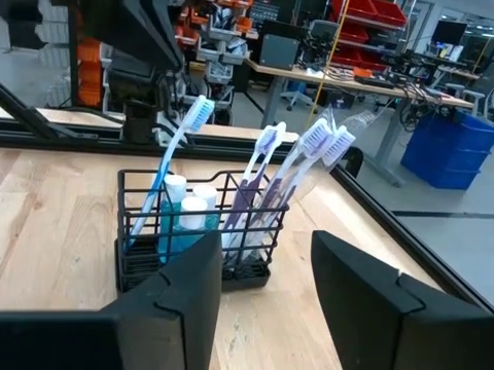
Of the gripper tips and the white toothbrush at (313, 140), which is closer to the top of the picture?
the white toothbrush at (313, 140)
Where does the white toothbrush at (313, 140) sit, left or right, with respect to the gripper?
right
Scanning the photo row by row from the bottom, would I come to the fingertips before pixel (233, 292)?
no
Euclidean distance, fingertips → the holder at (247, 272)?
24.8 cm
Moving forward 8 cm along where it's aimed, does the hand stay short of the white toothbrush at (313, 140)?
yes
